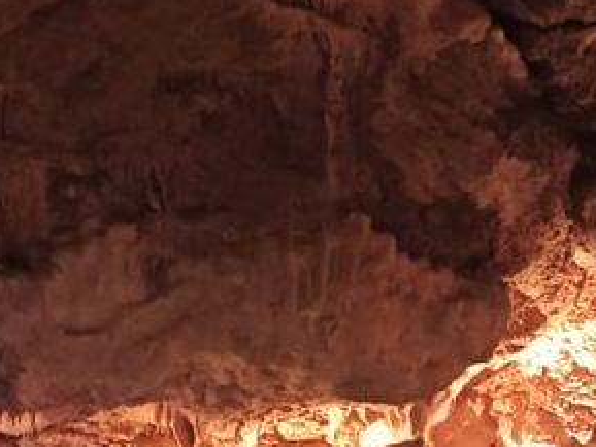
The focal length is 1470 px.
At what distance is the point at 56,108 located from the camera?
297 inches

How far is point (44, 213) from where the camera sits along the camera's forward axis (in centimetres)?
744

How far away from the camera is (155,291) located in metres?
7.53

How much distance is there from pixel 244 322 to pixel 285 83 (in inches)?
50.2

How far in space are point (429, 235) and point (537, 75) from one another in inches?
41.2

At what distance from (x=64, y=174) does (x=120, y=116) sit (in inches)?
17.4

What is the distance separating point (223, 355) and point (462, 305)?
4.31 feet

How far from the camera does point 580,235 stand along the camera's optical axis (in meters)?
8.62

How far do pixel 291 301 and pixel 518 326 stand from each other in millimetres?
2554

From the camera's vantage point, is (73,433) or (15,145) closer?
(15,145)

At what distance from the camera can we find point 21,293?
23.7 feet

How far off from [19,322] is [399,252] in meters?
2.03

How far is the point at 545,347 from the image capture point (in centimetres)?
1055

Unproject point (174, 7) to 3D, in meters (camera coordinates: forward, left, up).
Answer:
(7.57, 0.64, 1.11)

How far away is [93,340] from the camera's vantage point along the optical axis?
297 inches

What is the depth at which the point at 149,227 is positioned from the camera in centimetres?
747

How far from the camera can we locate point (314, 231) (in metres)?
7.57

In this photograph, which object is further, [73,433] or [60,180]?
[73,433]

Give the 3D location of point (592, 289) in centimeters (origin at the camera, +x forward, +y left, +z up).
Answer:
(943, -182, -41)

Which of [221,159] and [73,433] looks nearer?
[221,159]

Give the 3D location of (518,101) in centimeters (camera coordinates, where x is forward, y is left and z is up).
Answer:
(818, -119, 66)
